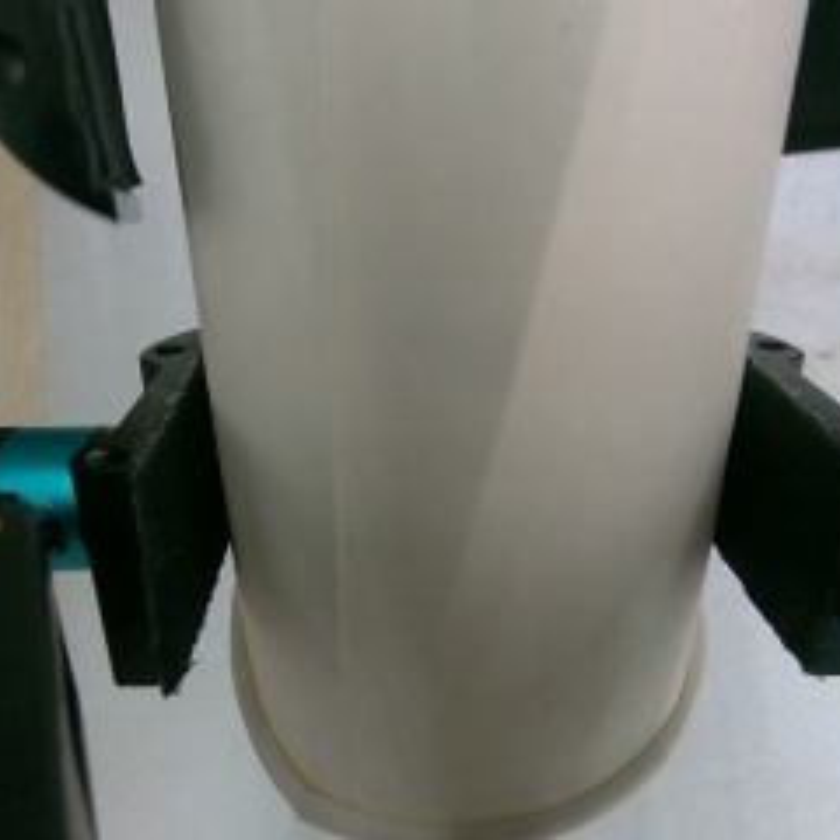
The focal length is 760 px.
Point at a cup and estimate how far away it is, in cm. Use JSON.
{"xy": [467, 351], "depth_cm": 6.7}
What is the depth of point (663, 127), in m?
0.062
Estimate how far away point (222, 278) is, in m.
0.075
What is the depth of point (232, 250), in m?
0.072
